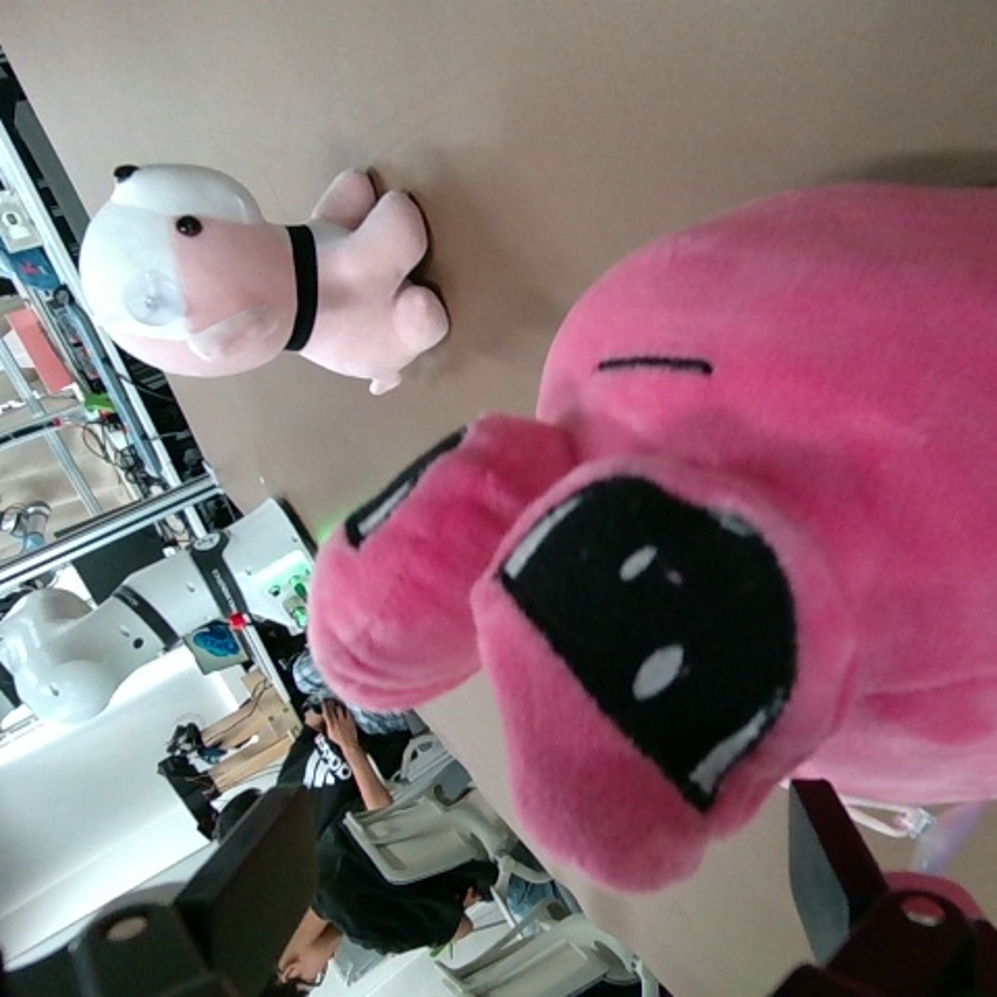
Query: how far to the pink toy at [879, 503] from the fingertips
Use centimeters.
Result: 9.1 centimeters
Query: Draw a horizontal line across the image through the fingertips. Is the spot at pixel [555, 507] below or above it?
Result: above
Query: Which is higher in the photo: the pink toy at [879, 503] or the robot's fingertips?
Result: the pink toy at [879, 503]
